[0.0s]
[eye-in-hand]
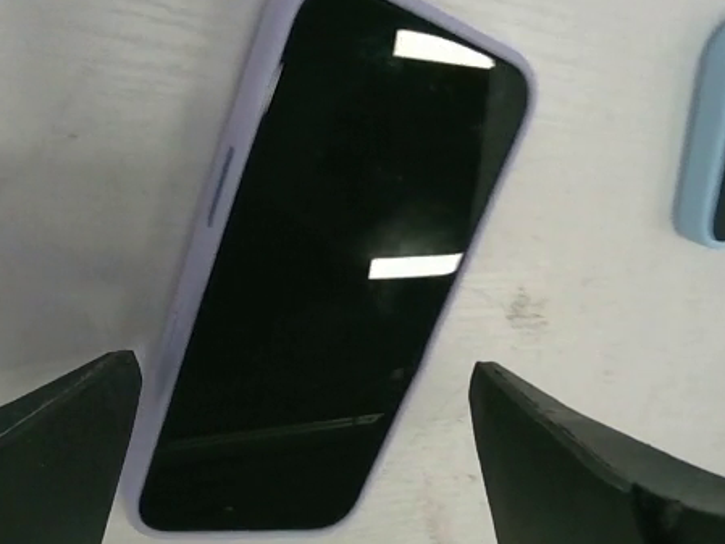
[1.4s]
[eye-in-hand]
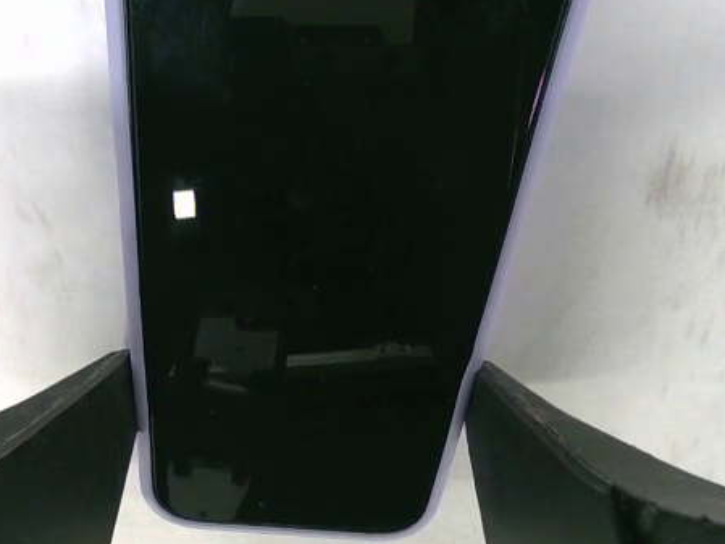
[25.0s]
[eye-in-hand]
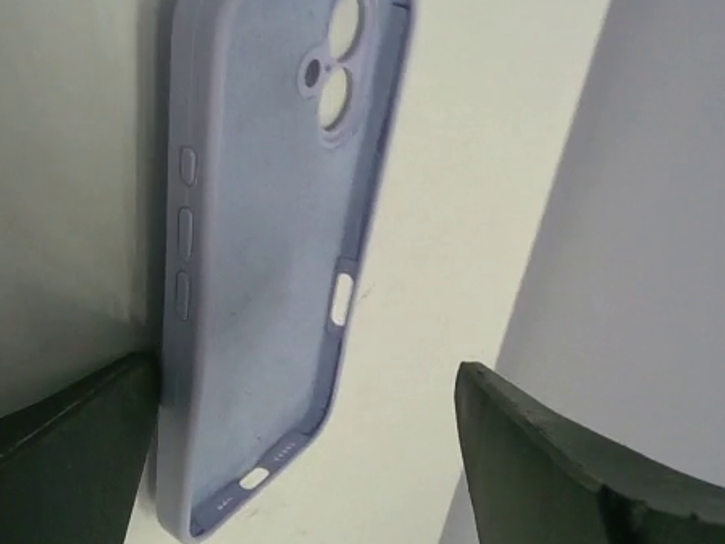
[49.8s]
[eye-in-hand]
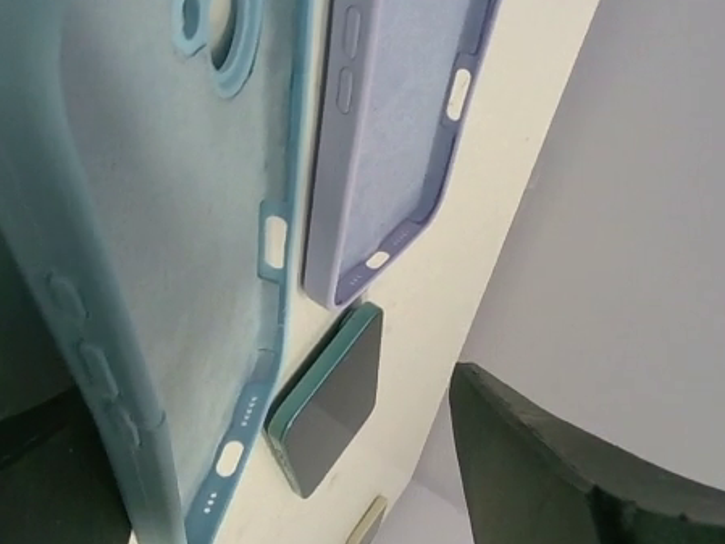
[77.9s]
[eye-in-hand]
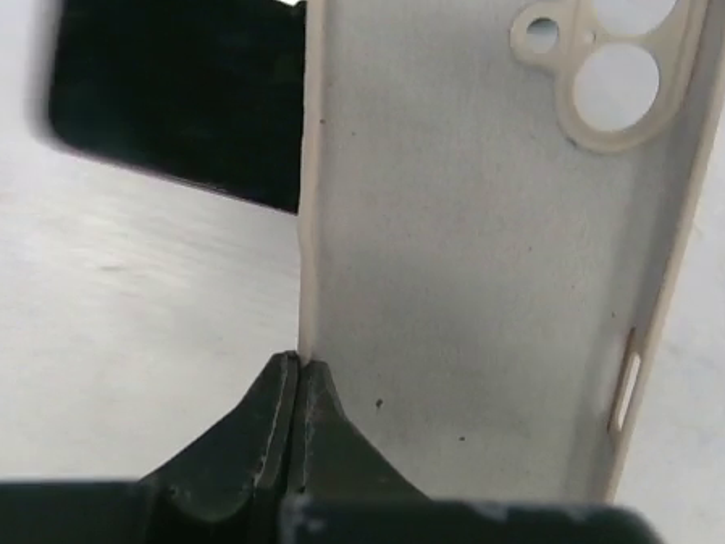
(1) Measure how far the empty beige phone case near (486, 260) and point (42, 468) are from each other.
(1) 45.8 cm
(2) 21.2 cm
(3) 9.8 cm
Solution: 2
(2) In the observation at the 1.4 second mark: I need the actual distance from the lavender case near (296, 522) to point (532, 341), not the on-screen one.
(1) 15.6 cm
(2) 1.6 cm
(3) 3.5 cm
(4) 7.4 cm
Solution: 4
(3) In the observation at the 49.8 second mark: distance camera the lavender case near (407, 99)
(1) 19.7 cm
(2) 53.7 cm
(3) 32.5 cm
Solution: 1
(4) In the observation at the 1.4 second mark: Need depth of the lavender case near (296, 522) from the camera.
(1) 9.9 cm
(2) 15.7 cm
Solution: 2
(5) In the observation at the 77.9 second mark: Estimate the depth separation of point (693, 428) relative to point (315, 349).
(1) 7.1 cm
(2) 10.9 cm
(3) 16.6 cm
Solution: 2
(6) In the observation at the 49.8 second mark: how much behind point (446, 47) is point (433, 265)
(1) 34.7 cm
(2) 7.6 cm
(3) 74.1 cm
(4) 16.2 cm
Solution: 4
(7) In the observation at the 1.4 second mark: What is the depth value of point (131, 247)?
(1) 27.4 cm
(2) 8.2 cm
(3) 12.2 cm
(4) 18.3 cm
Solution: 3
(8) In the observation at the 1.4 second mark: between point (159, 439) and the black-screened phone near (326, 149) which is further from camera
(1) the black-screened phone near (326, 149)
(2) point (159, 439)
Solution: 2
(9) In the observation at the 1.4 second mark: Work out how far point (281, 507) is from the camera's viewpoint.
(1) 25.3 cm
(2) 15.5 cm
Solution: 2
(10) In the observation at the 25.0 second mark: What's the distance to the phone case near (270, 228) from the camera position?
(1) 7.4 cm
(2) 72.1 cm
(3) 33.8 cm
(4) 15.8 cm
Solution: 4
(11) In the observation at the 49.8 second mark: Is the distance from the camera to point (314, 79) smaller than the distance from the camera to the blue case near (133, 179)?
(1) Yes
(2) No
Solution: 2
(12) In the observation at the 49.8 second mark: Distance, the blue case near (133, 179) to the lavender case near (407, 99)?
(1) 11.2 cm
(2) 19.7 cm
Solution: 1
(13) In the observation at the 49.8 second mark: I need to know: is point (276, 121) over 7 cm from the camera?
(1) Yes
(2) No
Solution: 1
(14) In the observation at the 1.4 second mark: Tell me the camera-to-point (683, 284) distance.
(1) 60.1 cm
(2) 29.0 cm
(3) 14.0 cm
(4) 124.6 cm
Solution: 3
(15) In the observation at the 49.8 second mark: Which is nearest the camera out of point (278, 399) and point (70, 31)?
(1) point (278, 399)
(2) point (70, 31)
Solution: 2
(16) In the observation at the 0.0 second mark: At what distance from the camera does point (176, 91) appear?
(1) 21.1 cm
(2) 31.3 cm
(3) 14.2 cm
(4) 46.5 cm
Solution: 3
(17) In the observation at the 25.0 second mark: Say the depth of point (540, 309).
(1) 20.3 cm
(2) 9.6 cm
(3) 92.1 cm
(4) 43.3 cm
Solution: 4
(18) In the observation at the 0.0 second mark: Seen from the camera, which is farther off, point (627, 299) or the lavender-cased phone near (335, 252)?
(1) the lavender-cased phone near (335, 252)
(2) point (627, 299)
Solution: 2
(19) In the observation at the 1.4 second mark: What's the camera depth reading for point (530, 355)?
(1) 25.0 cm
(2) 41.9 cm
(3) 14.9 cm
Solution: 3
